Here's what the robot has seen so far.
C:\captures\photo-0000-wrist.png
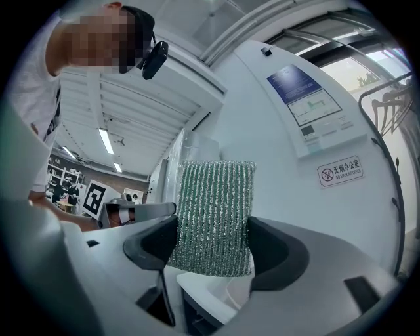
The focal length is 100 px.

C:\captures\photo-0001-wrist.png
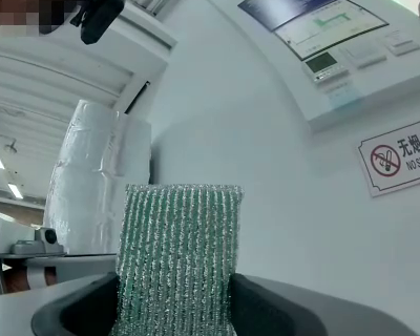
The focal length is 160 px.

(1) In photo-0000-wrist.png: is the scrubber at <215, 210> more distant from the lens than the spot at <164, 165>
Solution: No.
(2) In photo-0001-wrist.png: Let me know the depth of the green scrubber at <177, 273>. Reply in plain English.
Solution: Roughly 7.6 centimetres from the viewpoint.
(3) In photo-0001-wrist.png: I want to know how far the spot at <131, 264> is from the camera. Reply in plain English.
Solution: It's about 7.4 centimetres away.
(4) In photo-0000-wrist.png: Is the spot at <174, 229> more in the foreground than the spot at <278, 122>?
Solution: Yes.
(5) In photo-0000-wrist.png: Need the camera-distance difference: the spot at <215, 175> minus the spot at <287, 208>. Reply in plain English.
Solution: Estimated -33.3 centimetres.
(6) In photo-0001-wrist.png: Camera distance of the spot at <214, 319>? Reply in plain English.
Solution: 6.6 centimetres.
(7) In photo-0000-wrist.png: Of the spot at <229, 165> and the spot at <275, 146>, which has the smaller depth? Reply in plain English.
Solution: The spot at <229, 165> is closest.
